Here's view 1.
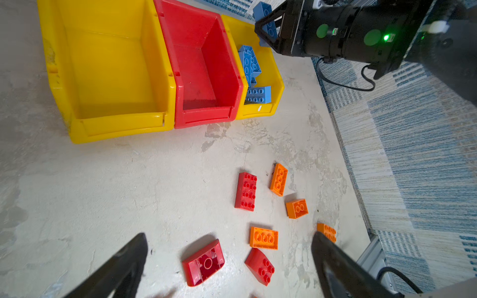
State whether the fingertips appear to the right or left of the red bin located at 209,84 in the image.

Right

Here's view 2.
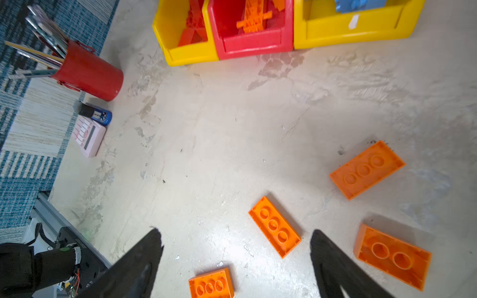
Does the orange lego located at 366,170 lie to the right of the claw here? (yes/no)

Yes

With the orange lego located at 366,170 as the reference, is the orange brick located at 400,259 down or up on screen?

Down

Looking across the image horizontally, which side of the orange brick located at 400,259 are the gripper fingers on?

Left

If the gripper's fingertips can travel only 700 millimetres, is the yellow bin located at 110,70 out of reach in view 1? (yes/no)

No

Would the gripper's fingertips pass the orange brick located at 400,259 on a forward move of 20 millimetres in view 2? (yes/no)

No

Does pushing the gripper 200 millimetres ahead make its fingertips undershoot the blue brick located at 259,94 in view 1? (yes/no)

Yes

